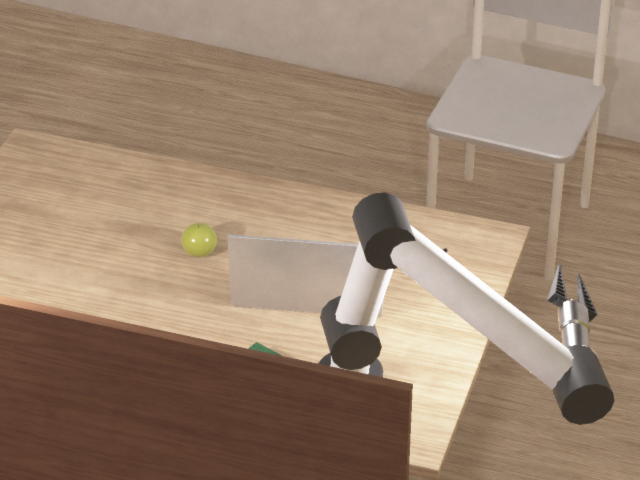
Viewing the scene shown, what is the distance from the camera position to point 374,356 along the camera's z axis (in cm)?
432.4

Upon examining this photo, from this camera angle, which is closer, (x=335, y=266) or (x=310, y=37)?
(x=335, y=266)

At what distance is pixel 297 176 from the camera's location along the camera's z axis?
21.562 feet

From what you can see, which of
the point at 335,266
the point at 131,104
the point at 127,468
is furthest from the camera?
the point at 131,104

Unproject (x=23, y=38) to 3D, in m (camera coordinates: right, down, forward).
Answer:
(-1.029, -0.699, 7.187)

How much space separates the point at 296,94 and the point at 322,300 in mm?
2433

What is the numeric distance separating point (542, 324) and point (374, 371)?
1.696m

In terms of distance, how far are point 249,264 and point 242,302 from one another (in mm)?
122

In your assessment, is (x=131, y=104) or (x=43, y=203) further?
(x=131, y=104)

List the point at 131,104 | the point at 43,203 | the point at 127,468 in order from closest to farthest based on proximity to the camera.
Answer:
the point at 127,468 → the point at 43,203 → the point at 131,104

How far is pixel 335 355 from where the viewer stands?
4301mm

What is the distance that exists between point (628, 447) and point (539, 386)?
0.328m

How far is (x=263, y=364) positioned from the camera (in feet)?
12.284

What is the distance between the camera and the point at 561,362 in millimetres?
4085

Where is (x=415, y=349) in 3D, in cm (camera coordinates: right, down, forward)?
(20.8, 23.9, 451.6)

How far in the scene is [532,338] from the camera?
409.7cm

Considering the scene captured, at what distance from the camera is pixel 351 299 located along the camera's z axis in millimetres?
4258

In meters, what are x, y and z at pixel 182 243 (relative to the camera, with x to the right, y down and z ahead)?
(-0.314, 0.008, 4.737)

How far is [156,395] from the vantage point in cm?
387.8

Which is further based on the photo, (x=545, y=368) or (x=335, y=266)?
(x=335, y=266)

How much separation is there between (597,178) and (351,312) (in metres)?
2.465

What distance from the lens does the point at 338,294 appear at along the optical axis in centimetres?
456.0

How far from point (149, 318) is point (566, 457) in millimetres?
1503
